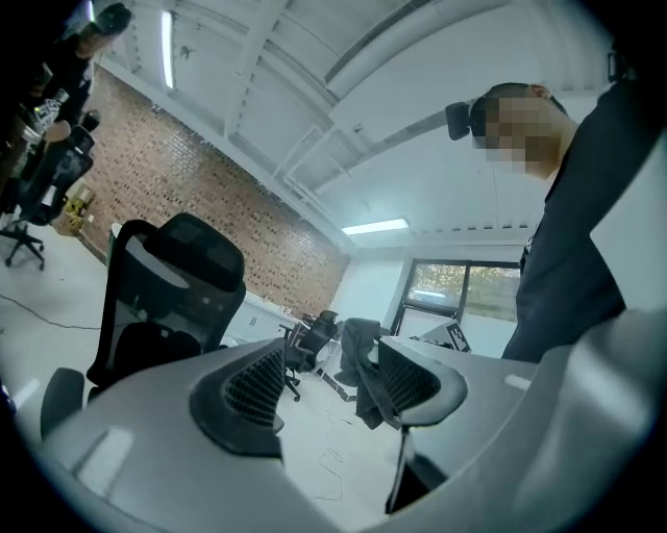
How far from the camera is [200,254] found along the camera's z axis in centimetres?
44.9

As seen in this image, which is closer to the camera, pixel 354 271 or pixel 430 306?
pixel 430 306

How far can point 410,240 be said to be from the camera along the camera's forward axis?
2814 mm

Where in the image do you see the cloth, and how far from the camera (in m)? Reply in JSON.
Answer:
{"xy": [360, 380], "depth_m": 0.151}

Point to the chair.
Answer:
(167, 302)

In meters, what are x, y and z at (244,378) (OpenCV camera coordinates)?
(-0.048, 0.060, 0.066)

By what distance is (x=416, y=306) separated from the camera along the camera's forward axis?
98.40 inches

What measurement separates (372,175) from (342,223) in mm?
1264

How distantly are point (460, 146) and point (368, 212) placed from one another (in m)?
1.74

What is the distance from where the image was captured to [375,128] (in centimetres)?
110.4

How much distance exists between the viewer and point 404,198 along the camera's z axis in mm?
2081

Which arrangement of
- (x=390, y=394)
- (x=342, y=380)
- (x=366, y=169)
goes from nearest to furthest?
(x=390, y=394)
(x=342, y=380)
(x=366, y=169)

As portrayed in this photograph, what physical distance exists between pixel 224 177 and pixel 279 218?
1.20 metres

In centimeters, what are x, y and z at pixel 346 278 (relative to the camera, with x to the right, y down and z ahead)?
(28.0, 30.7, 364.2)

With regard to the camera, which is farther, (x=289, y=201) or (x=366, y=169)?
(x=289, y=201)

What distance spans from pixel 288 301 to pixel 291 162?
2425 millimetres

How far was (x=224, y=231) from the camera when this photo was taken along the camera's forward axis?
7.172 feet

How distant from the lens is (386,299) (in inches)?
105.16

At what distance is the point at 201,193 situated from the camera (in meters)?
1.90
